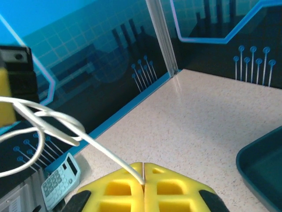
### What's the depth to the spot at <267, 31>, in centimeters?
47.4cm

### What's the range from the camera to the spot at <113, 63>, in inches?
27.5in

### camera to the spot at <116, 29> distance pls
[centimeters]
66.1cm

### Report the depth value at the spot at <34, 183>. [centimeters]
61.0cm

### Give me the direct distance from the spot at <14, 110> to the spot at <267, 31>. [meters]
0.605m

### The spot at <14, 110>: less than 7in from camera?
yep

